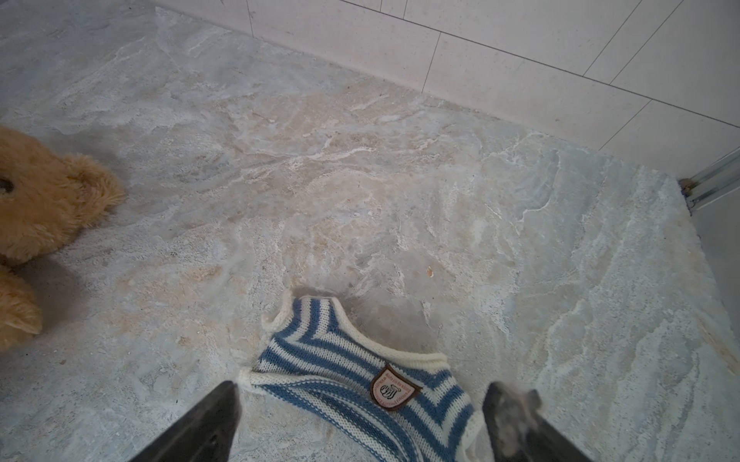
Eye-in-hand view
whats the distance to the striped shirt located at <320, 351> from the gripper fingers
Something like 13.2 cm.

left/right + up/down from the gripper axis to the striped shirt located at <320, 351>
It's 2.8 cm left and 8.4 cm down.

